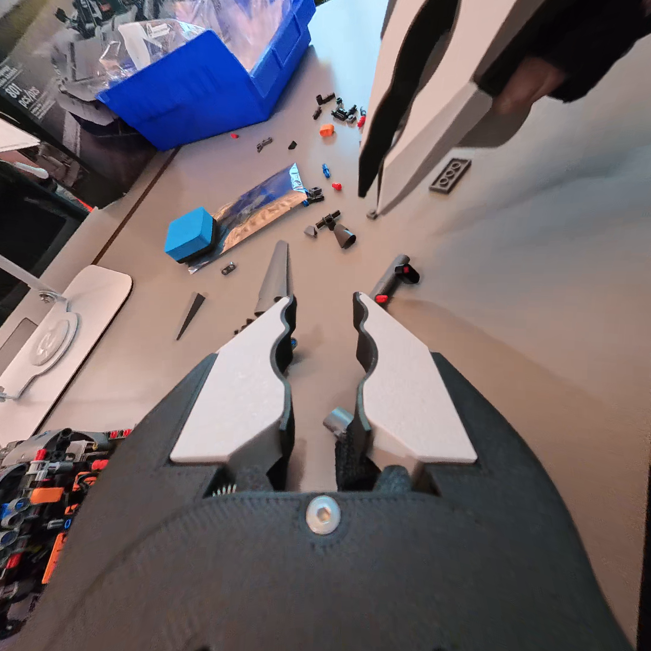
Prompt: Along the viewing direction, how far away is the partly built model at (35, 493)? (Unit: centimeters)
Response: ~17.0 cm

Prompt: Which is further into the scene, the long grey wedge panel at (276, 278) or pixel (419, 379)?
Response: the long grey wedge panel at (276, 278)

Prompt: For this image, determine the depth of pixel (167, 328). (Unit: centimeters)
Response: ~27.3 cm

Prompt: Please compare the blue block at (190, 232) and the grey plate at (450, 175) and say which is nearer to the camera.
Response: the grey plate

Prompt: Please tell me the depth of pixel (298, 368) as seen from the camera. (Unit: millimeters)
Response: ~192 mm

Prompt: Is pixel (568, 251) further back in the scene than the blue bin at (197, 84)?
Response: no

